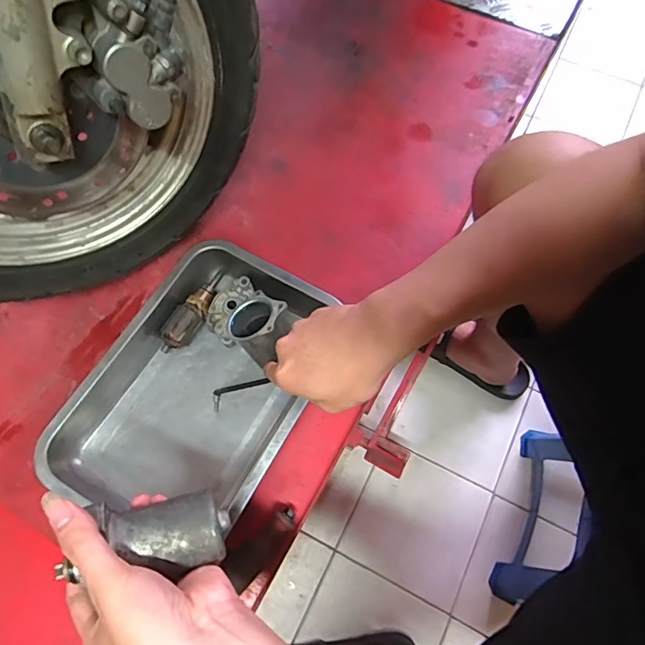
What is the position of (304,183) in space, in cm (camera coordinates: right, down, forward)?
(-2.3, -18.1, 62.0)

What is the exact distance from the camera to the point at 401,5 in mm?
715

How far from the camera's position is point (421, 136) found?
644mm

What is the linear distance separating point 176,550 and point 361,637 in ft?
1.76

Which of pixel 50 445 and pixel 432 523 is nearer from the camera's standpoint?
pixel 50 445

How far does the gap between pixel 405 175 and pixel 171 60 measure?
35.3 centimetres

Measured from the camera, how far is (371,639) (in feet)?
2.31

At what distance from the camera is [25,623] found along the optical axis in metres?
0.46

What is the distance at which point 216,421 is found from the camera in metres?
0.52

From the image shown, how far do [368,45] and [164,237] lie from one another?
42.1 cm

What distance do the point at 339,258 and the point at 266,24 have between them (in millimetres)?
410

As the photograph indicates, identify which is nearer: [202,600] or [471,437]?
[202,600]

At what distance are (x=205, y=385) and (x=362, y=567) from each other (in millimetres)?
435

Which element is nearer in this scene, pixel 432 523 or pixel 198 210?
pixel 198 210

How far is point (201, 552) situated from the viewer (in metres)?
0.31

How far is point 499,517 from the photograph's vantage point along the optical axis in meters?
0.77

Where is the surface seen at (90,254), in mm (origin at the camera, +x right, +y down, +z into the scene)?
(-250, -73, 513)

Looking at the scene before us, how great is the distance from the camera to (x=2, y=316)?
1.852 ft

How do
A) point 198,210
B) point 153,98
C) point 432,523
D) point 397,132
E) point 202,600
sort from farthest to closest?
point 432,523
point 397,132
point 198,210
point 153,98
point 202,600

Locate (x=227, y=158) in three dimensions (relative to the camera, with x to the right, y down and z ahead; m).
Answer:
(-0.103, -0.179, 0.516)

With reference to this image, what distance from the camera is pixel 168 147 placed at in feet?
1.64

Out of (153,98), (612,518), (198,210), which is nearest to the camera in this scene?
(153,98)

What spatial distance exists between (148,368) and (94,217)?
6.90 inches
